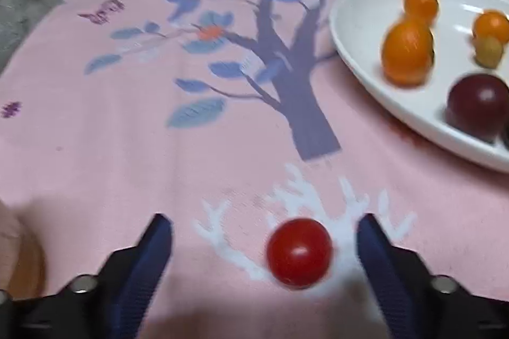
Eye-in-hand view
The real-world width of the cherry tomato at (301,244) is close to 2.8 cm.
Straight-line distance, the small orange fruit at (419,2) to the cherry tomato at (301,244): 23.3 cm.
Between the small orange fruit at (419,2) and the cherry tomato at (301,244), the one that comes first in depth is the cherry tomato.
